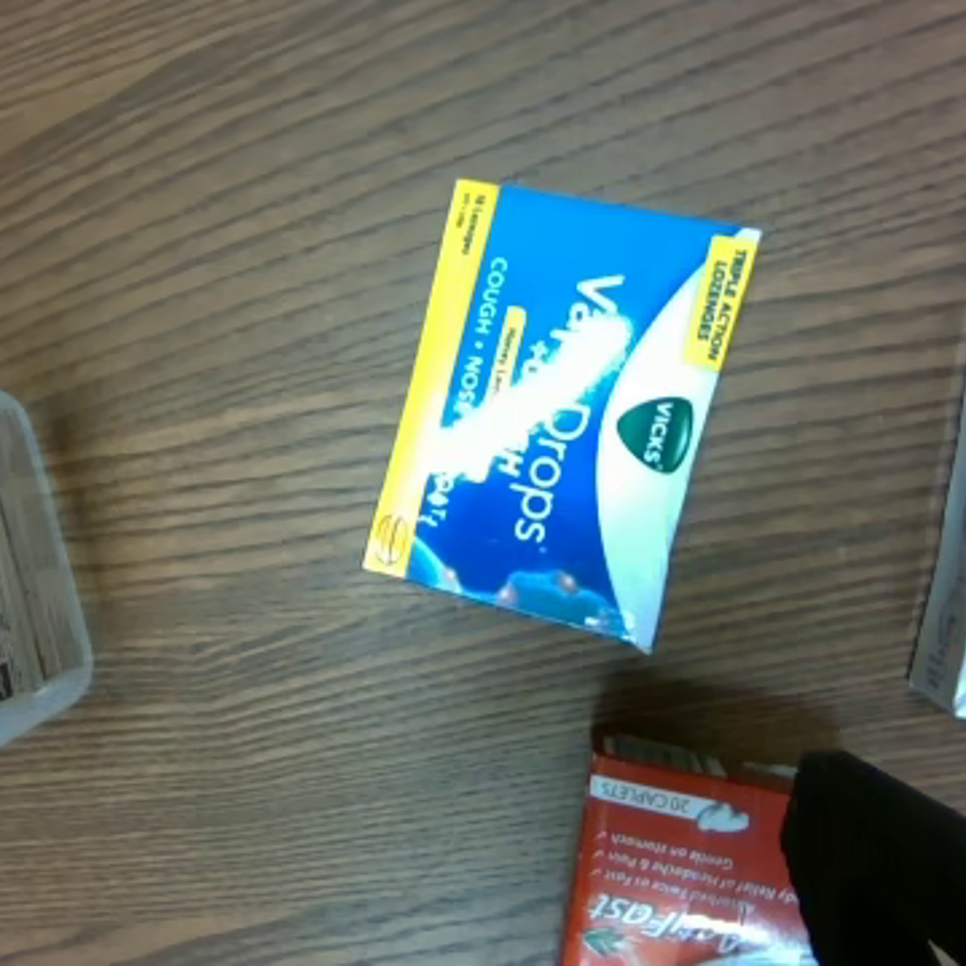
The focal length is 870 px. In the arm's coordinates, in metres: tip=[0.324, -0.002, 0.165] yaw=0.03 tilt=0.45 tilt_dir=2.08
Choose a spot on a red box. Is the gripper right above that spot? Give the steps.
Red box: at (680, 894)
Spot straight below the gripper: (480, 592)
Gap right in the image ≈ 0.053 m
Gap up in the image ≈ -0.076 m
Image right, in the arm's axes = (cos(yaw), sin(yaw)) = (cos(0.03), sin(0.03)) = (1.000, 0.030)
Image up, in the arm's axes = (-sin(yaw), cos(yaw)) = (-0.030, 1.000)
Move = gap right · image right + gap up · image up = 0.053 · (1.000, 0.030) + (-0.076) · (-0.030, 1.000) = (0.055, -0.074) m
Target = tip + move = (0.324, -0.002) + (0.055, -0.074) = (0.379, -0.076) m
Length of the move = √(0.055² + (-0.074)²) = 0.092 m
Lined up (within 0.02 m)? 0.092 ≥ 0.02, so no
